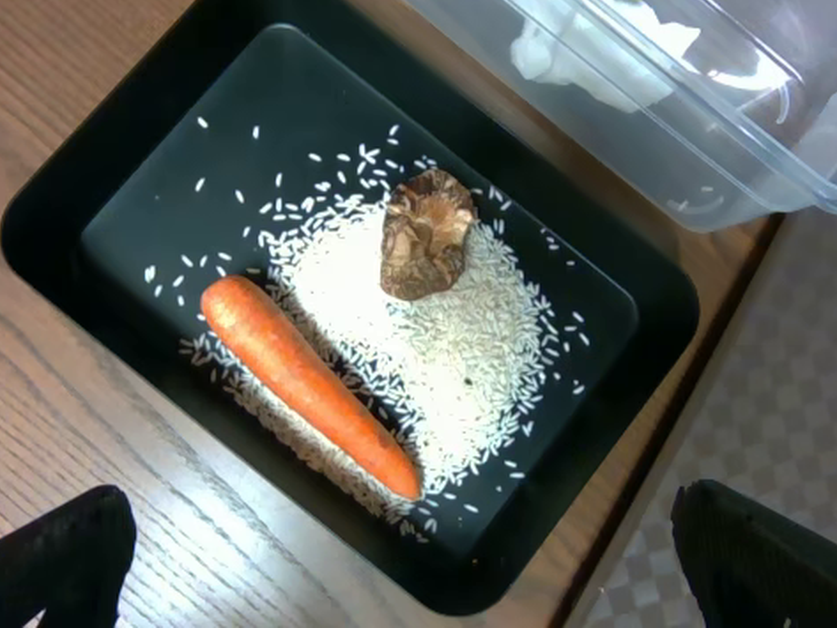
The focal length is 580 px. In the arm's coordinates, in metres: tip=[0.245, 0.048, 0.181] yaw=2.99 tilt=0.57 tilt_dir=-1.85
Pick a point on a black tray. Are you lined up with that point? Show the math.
Black tray: pixel (273, 61)
Going straight down, the gripper lands at: (373, 422)
Error right in the picture ≈ -0.054 m
Error up in the picture ≈ 0.183 m
Picture right, in the arm's axes = (cos(yaw), sin(yaw)) = (cos(2.99), sin(2.99)) = (-0.989, 0.151)
Picture up, in the arm's axes = (-sin(yaw), cos(yaw)) = (-0.151, -0.989)
Move = error right × picture right + error up × picture up = -0.054 × (-0.989, 0.151) + 0.183 × (-0.151, -0.989) = (0.026, -0.189) m
Goal = tip + move = (0.245, 0.048) + (0.026, -0.189) = (0.271, -0.141) m
Length of the move = √(0.026² + (-0.189)²) = 0.191 m
Lined up (within 0.02 m)? 0.191 ≥ 0.02, so no
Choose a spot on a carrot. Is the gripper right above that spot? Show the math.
Carrot: pixel (250, 324)
Going straight down, the gripper lands at: (373, 422)
Error right in the picture ≈ -0.055 m
Error up in the picture ≈ 0.043 m
Picture right, in the arm's axes = (cos(yaw), sin(yaw)) = (cos(2.99), sin(2.99)) = (-0.989, 0.151)
Picture up, in the arm's axes = (-sin(yaw), cos(yaw)) = (-0.151, -0.989)
Move = error right × picture right + error up × picture up = -0.055 × (-0.989, 0.151) + 0.043 × (-0.151, -0.989) = (0.048, -0.051) m
Goal = tip + move = (0.245, 0.048) + (0.048, -0.051) = (0.293, -0.003) m
Length of the move = √(0.048² + (-0.051)²) = 0.070 m
Lined up (within 0.02 m)? 0.070 ≥ 0.02, so no
